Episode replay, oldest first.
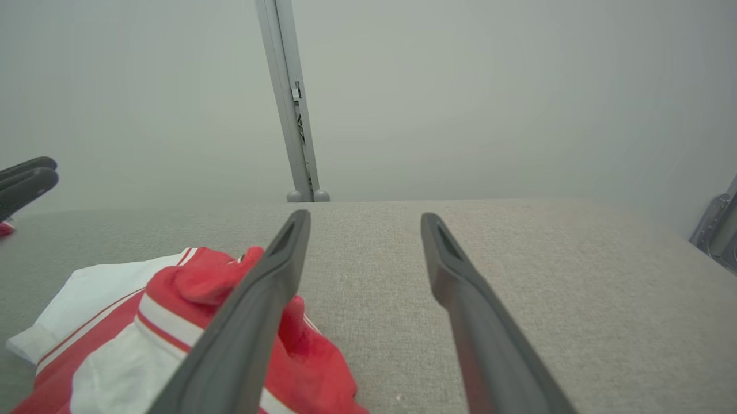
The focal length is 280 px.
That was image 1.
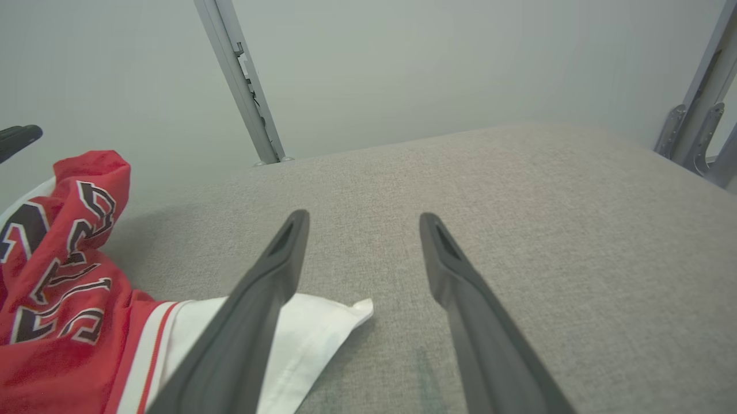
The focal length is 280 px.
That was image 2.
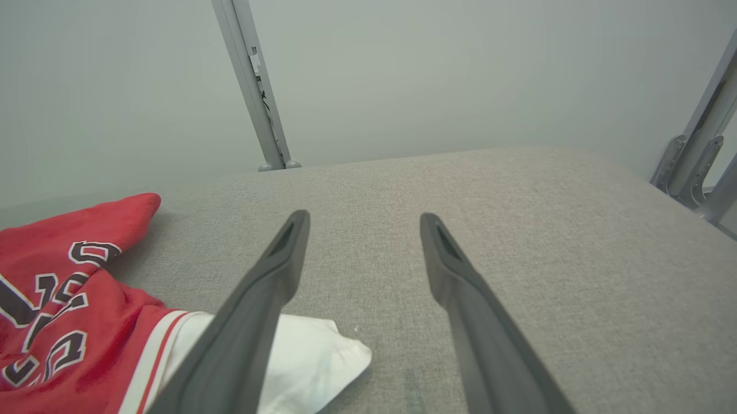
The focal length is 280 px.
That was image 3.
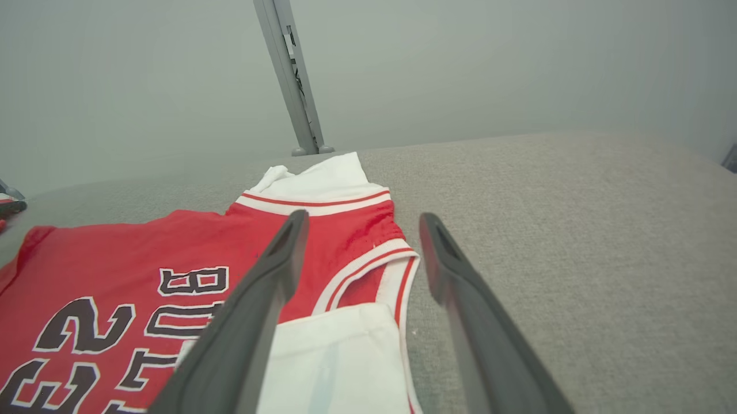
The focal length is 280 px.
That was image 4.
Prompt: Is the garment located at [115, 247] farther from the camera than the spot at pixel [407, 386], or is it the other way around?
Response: The garment located at [115, 247], by depth.

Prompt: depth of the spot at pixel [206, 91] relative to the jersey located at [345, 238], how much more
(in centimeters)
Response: 39.3 cm behind.

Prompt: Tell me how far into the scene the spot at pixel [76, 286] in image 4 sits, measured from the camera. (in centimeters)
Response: About 23.4 cm from the camera.

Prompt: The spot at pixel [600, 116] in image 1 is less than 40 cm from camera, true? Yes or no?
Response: No.

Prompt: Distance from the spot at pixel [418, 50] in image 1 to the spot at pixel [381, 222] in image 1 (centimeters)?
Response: Straight line: 37.4 cm.

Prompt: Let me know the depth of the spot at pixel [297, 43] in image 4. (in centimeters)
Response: 54.9 cm from the camera.

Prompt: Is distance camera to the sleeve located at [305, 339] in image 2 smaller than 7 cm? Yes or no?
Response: No.

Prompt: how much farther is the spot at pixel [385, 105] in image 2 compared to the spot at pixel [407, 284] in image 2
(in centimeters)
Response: Close to 43.4 cm.

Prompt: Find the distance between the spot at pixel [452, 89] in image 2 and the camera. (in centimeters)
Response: The depth is 60.9 cm.

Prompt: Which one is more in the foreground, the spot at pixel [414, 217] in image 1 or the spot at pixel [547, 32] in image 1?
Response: The spot at pixel [414, 217] in image 1 is the nearer one.

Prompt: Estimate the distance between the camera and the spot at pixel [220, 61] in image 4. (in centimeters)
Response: About 57.7 cm.

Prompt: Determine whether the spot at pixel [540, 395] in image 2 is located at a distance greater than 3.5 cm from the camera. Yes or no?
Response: Yes.

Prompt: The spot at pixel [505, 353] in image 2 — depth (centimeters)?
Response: 6.1 cm from the camera.

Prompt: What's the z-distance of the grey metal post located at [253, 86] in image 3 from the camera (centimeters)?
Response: 60.0 cm, roughly.

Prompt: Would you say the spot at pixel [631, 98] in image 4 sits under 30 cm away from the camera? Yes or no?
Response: No.

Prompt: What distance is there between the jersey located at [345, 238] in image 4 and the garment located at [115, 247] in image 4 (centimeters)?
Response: Estimated: 23.6 cm.

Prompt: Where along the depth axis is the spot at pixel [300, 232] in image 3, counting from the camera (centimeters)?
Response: It's roughly 9.4 cm from the lens.

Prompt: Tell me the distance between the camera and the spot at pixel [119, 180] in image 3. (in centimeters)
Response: About 71.7 cm.

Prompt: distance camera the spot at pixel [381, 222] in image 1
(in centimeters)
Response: I'd say 35.4 cm.

